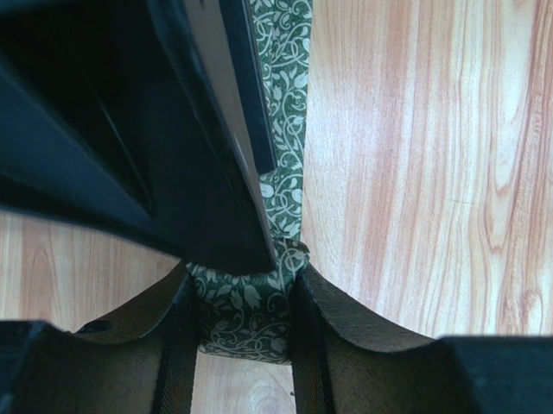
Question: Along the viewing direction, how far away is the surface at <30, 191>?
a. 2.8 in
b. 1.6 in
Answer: a.

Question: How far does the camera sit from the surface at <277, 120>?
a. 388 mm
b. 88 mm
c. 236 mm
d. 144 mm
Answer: d.

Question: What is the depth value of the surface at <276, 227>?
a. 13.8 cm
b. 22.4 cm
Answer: a.

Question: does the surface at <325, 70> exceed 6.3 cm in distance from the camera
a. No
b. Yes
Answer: b.

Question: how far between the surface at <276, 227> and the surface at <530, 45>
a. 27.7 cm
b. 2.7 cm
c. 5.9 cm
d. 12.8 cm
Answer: d.

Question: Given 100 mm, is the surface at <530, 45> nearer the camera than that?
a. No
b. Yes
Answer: a.

